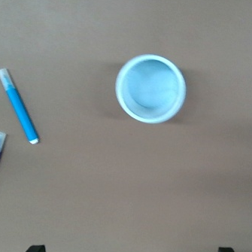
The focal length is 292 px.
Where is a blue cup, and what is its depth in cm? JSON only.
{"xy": [150, 89], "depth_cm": 48.3}
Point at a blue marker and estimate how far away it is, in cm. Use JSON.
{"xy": [18, 106], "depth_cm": 49.2}
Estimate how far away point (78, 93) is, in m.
0.492
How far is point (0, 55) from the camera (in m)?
0.478
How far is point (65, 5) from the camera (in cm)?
45.3
